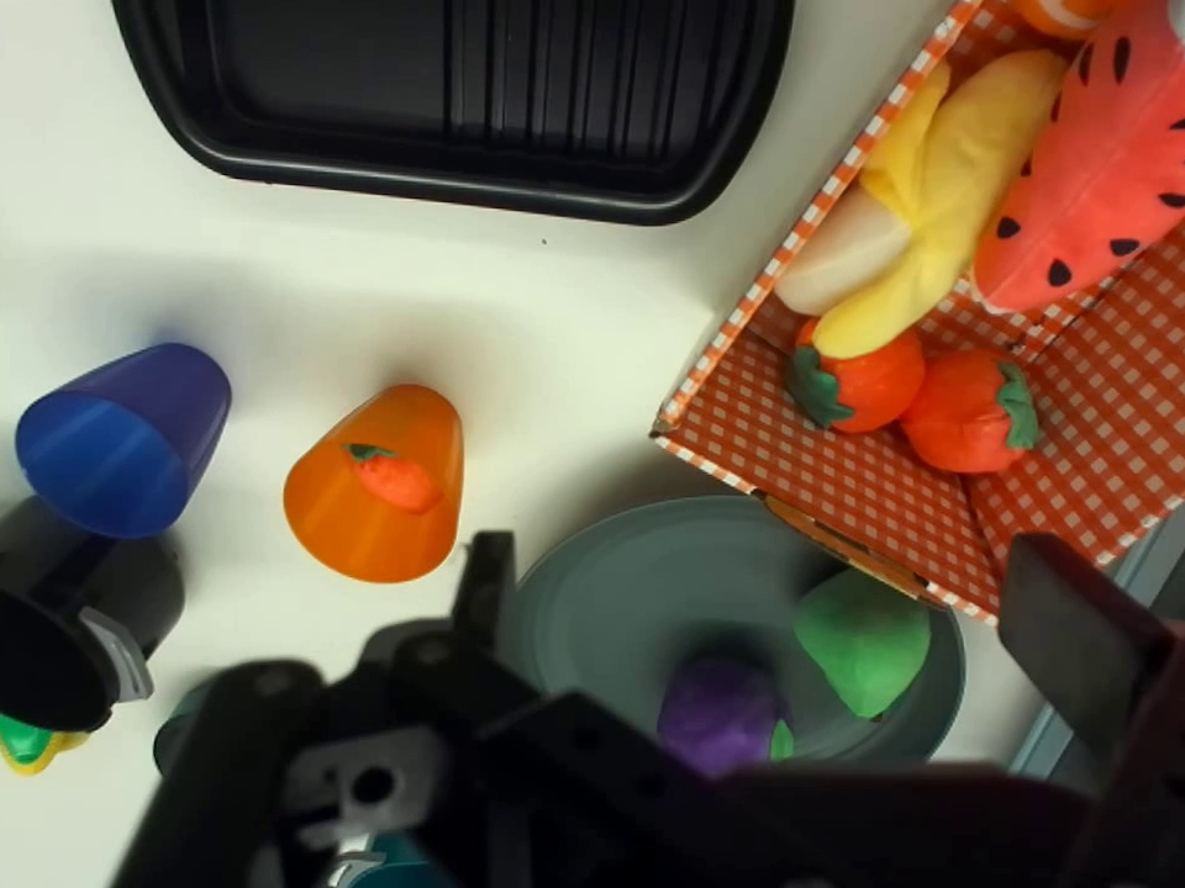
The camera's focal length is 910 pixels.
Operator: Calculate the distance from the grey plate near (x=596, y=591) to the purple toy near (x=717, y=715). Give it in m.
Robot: 0.091 m
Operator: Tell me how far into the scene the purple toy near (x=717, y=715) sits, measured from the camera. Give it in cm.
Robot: 46.7 cm
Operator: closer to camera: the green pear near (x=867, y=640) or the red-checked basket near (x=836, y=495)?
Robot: the red-checked basket
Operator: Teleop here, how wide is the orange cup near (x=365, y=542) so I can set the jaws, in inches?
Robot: 3.6 in
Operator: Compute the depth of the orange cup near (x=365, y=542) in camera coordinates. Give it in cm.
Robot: 43.1 cm
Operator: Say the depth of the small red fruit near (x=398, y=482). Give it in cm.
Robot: 42.3 cm
